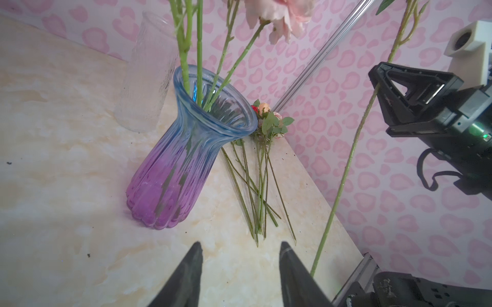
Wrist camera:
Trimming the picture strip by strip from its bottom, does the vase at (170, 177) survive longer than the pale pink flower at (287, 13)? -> No.
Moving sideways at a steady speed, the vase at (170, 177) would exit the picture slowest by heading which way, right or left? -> Right.
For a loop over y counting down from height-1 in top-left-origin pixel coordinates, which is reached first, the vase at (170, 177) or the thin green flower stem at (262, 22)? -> The vase.
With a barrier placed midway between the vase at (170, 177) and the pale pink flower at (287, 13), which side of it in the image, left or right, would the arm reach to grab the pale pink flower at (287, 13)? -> Right.
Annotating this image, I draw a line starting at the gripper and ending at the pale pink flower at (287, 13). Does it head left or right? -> Right.
